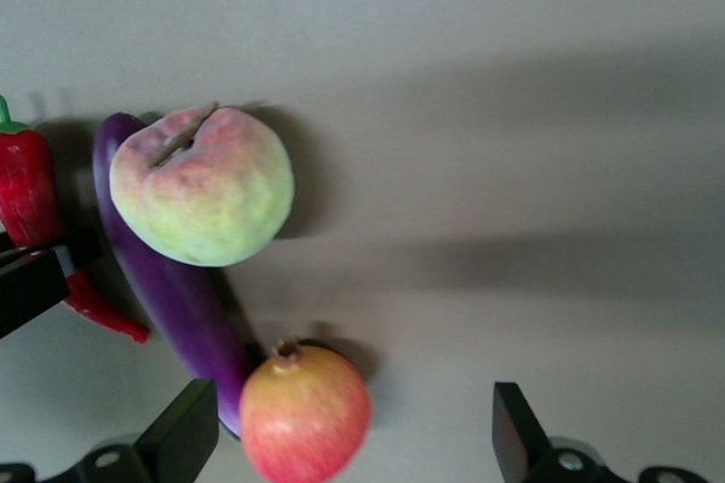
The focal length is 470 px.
(1) To back the gripper away from the red chili pepper along the image's horizontal axis, should it move left or right?
A: left
B: right
Solution: B: right
(2) The red chili pepper is the target. Which way does the red pomegranate-like fruit at <305, 404> have to move in the image to reach it, right or left?
A: right
B: left
Solution: B: left
(3) Which vertical direction in the frame gets the red chili pepper over to the red pomegranate-like fruit at <305, 404>?
A: up
B: down
Solution: B: down
